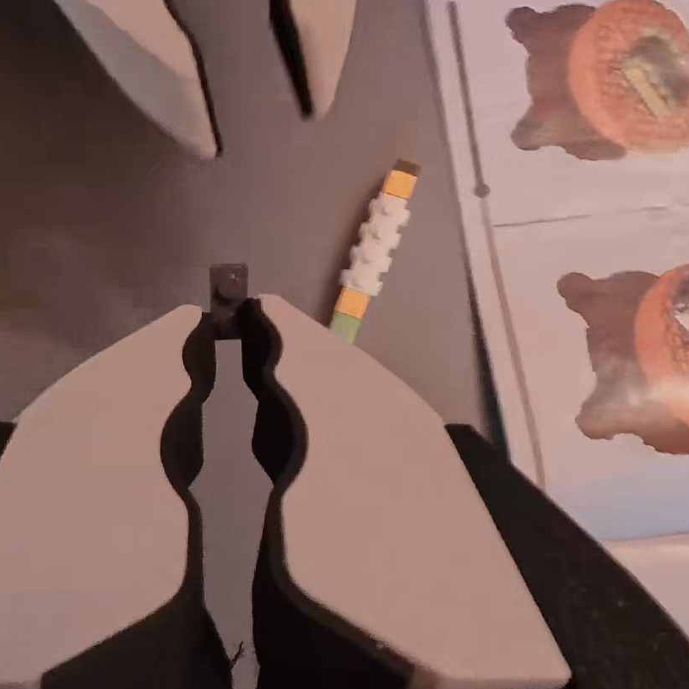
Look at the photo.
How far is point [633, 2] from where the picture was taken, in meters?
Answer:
0.249 meters.
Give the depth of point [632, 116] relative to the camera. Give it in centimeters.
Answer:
23.9 centimeters.
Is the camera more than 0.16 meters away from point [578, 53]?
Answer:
Yes.
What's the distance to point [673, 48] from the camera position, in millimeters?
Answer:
246 millimeters.
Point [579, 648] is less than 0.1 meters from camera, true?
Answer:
Yes.
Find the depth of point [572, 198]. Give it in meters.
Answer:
0.231 meters.
